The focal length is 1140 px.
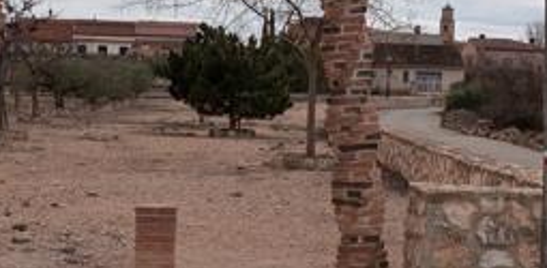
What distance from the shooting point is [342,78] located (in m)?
8.36

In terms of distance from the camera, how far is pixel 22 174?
70.0 ft

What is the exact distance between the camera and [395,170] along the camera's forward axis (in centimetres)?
2325

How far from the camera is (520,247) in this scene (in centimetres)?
833

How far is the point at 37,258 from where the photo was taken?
445 inches

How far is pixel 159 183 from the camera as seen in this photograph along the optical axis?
20.6 metres

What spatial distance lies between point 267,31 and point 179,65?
26.8 ft

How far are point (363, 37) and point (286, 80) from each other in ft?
99.7

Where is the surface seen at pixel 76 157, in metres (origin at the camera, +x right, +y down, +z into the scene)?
(-4.41, 0.53, 25.83)

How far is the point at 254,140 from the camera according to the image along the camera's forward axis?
34.5 m

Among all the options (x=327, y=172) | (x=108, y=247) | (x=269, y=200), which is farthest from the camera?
(x=327, y=172)

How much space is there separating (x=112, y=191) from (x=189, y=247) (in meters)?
6.50

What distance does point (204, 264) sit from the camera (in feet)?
37.0

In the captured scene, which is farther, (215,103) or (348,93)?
(215,103)

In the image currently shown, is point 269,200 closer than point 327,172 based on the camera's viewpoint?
Yes

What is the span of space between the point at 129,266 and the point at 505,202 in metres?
4.21

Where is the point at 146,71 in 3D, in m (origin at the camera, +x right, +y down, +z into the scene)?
(-6.89, -3.39, 62.66)

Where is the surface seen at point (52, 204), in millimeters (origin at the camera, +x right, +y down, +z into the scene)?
(-3174, 1017, 16612)

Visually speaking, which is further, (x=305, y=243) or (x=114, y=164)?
(x=114, y=164)

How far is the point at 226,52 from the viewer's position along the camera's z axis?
36.4 m

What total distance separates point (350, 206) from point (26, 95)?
51.4 meters

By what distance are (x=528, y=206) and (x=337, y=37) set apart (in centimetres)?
188

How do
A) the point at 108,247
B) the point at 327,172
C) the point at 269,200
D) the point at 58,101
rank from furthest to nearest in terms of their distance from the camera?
the point at 58,101 > the point at 327,172 > the point at 269,200 > the point at 108,247
